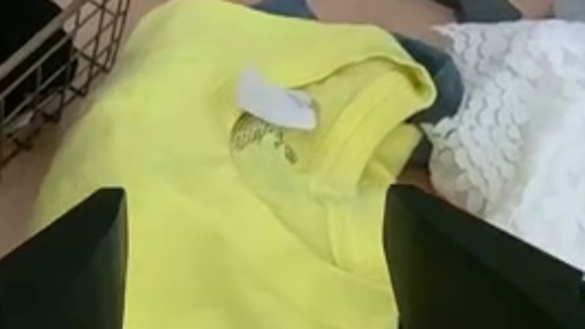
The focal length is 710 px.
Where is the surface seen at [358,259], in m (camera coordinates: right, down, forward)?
(0.027, 0.040, 0.322)

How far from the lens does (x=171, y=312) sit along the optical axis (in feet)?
1.029

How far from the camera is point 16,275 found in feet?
0.239

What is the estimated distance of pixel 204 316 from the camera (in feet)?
1.031

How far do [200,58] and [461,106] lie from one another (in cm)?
15.5

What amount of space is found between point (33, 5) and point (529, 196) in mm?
280

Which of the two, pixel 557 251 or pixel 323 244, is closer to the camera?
pixel 323 244

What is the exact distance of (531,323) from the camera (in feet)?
0.243

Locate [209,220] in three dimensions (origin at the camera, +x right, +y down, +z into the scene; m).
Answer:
(-0.038, 0.025, 0.320)

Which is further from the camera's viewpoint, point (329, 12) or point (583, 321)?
point (329, 12)

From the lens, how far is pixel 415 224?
3.83 inches

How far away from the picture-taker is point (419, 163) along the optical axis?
45.3cm

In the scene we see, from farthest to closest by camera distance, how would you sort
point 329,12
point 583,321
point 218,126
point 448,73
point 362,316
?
point 329,12 → point 448,73 → point 218,126 → point 362,316 → point 583,321

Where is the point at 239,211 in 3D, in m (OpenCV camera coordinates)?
(-0.025, 0.021, 0.325)

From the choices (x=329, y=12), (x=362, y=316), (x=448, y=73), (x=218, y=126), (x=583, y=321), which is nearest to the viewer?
(x=583, y=321)

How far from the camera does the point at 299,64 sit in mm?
423

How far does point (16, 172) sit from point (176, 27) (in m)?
0.128

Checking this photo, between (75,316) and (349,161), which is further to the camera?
(349,161)

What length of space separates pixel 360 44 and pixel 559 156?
122 mm

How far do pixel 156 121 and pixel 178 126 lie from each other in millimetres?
12

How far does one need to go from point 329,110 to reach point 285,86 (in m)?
0.028

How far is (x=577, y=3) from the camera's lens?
56.8 centimetres

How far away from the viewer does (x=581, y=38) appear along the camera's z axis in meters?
0.442
